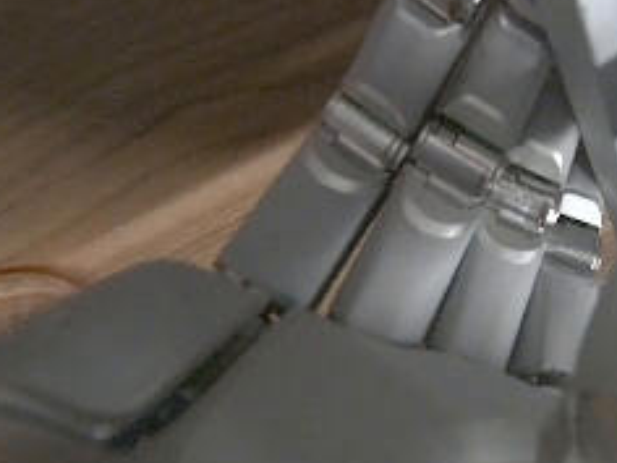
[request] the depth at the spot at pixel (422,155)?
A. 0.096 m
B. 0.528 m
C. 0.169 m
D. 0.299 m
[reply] A
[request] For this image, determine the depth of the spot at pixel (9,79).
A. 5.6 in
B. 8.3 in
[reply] B
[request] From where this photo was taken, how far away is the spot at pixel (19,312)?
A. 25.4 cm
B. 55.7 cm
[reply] A
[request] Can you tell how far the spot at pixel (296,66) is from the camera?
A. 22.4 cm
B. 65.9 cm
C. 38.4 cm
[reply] A
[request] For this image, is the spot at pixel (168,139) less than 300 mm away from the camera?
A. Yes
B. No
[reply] A
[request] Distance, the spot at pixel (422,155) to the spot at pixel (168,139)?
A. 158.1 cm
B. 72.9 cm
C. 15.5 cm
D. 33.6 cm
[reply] C
